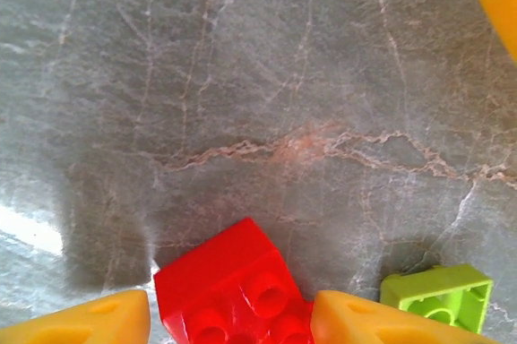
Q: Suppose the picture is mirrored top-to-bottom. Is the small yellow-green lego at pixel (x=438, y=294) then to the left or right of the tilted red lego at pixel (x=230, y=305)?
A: Right.
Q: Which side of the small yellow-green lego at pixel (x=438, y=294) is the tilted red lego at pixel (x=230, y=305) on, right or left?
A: Left.
